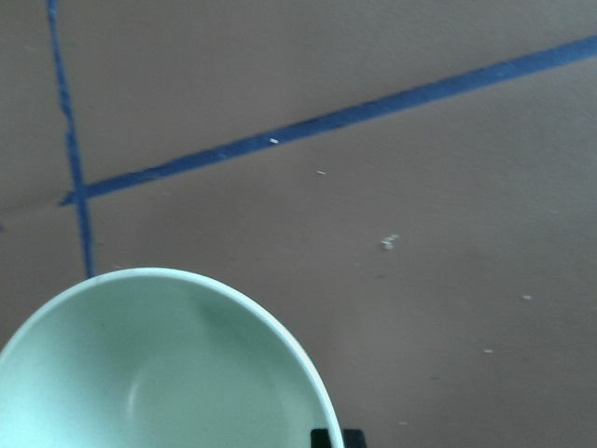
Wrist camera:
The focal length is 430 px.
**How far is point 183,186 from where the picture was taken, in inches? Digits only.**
11.0

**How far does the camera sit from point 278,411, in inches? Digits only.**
7.3

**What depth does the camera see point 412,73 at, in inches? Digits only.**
9.5

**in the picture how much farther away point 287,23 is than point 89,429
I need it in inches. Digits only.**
3.1

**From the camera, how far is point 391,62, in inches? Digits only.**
9.6

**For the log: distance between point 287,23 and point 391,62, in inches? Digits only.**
2.7

